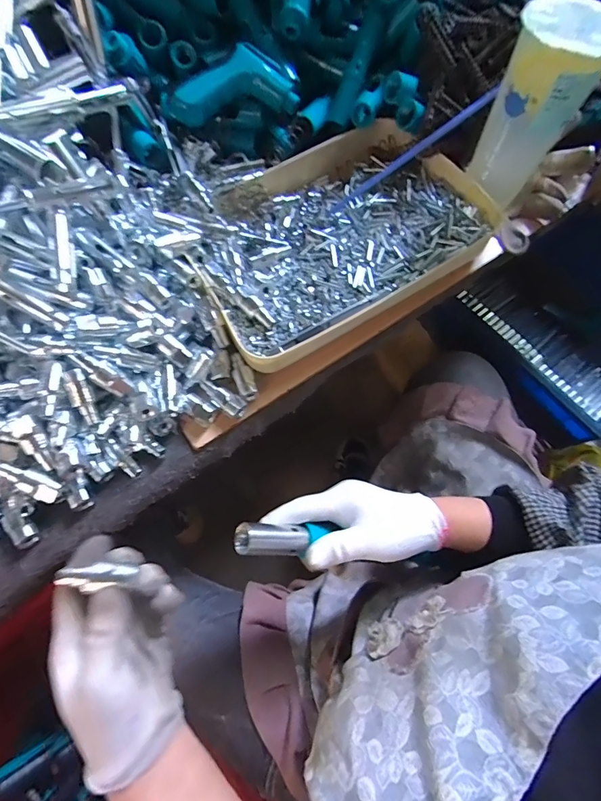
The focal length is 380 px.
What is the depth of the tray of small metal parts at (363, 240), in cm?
43.1
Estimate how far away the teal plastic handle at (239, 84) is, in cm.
43.3
